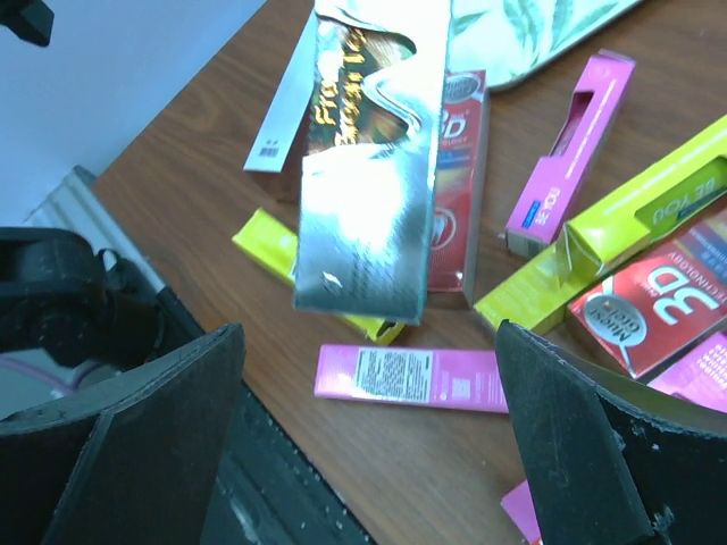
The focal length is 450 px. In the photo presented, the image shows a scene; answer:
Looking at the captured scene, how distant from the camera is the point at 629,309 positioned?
0.860ft

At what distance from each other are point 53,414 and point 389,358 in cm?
24.5

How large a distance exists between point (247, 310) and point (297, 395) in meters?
0.096

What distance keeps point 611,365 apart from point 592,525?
0.209 m

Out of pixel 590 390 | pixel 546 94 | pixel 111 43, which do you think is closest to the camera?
pixel 590 390

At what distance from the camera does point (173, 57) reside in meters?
0.565

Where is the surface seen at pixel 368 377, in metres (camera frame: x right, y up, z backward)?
(-0.003, -0.068, -0.309)

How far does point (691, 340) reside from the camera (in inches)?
9.71

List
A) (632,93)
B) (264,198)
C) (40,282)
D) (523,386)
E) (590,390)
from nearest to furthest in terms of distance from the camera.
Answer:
(590,390), (523,386), (40,282), (632,93), (264,198)

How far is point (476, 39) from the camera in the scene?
0.426m

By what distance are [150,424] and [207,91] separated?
550 mm

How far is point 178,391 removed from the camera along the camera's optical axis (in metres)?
0.101

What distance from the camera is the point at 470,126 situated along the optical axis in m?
0.350

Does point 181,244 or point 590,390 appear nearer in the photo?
point 590,390

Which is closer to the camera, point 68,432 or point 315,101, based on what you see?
point 68,432

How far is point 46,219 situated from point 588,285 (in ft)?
2.020

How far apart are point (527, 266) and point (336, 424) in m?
0.181

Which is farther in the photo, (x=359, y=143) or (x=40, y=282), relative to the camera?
(x=40, y=282)

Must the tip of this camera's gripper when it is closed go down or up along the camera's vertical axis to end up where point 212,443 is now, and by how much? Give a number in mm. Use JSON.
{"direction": "down", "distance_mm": 27}

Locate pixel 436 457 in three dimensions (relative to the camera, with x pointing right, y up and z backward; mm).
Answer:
(44, -122, -306)

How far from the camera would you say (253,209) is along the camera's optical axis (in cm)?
44.8

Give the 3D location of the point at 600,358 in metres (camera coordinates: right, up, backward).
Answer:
(0.142, -0.049, -0.277)

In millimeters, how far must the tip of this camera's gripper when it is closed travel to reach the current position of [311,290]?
27

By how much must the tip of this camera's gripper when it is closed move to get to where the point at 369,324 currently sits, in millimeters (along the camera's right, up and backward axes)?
(-1, -14, -169)

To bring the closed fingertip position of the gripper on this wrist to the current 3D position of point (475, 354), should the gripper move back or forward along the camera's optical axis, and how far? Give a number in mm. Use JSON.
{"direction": "forward", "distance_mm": 141}

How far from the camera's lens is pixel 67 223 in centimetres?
53.7

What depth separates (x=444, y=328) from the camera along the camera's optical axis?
33.7cm
